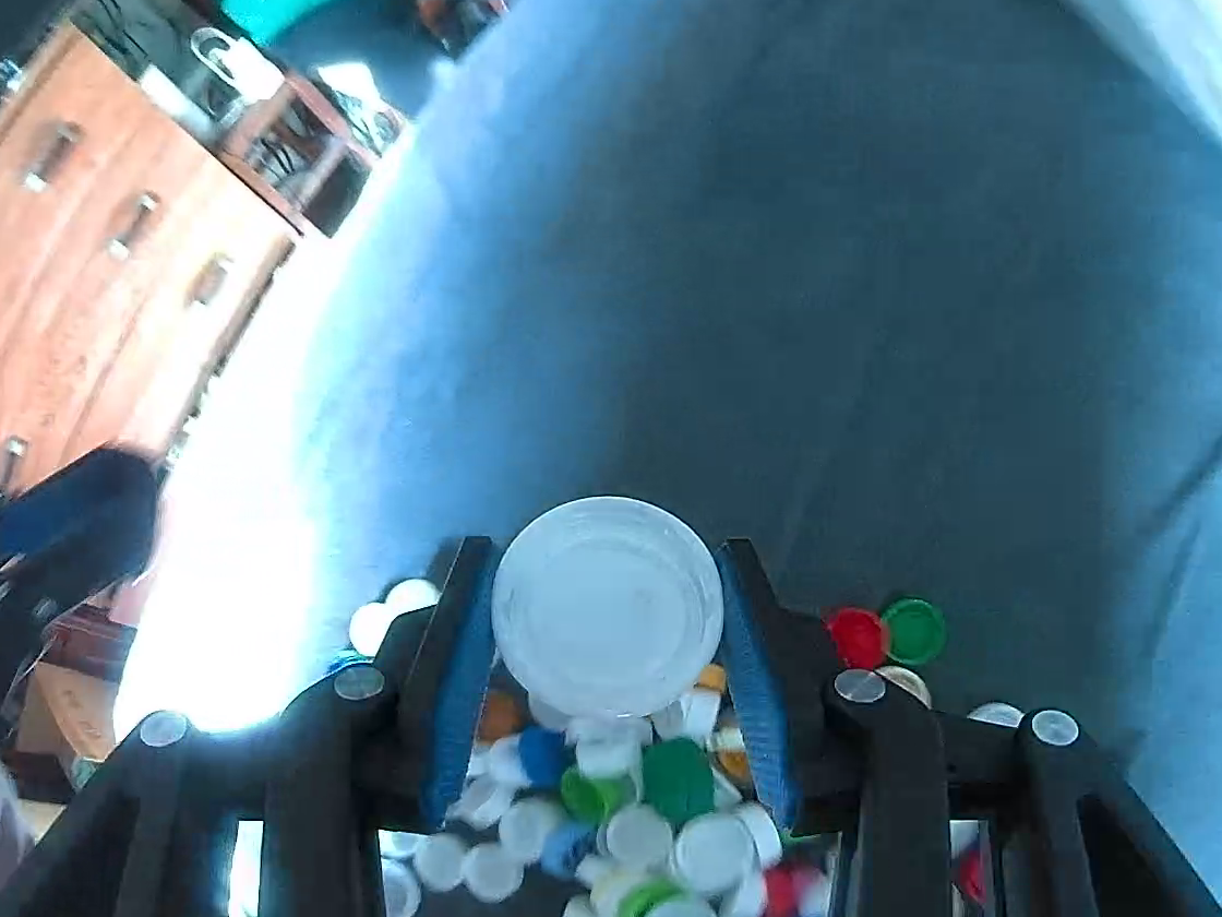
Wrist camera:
- In a horizontally mirrored copy of this shot, the round white lid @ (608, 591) sits on which side of the green cap @ (917, 626), right or left?
= right
- Relative to the red cap @ (862, 640), is steering to the left a move away from or toward it?
= away from
- To tow the red cap @ (862, 640) closer to the centre of the photo, which side of it should the rope be tied to, right or left?
= left
- If this photo were flipped horizontally, which side of the green cap @ (917, 626) would the round white lid appear on, right or left?
= right
- Treating the picture as a map oriented with north at the top, which is further south: the white cap @ (492, 871) or the green cap @ (917, 626)?
= the white cap
